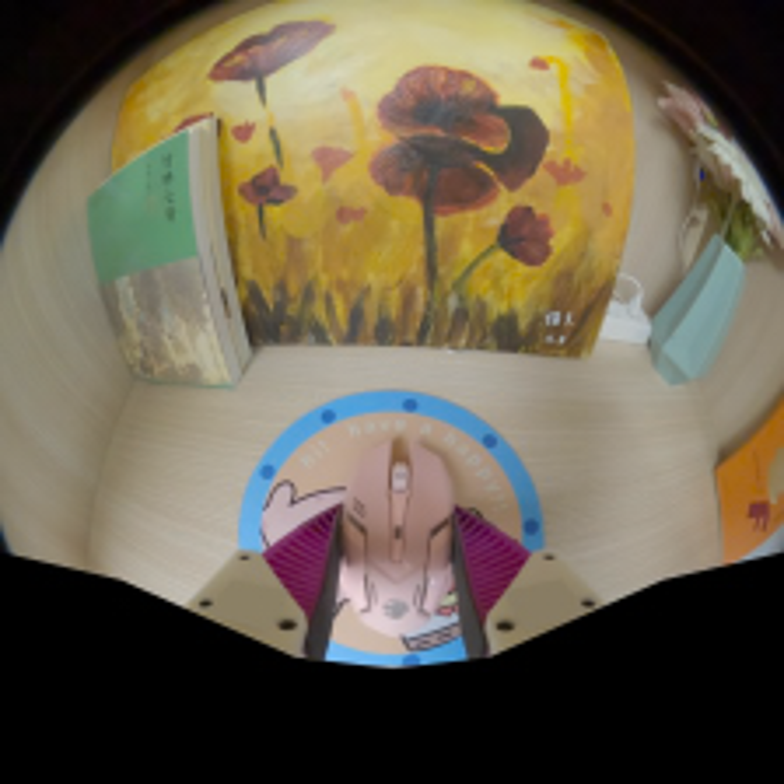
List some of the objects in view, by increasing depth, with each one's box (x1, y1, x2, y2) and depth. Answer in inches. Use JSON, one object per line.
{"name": "pink flower", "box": [542, 158, 584, 186], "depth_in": 5.9}
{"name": "pink flower", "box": [312, 147, 354, 182], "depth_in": 6.5}
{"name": "pink flower", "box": [238, 168, 298, 206], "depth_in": 7.0}
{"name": "pink flower", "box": [497, 206, 553, 266], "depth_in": 7.5}
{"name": "pink flower", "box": [336, 206, 368, 224], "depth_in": 7.7}
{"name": "round blue mouse pad", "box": [238, 392, 542, 668], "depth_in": 8.3}
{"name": "white power adapter", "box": [598, 273, 651, 343], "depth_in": 11.2}

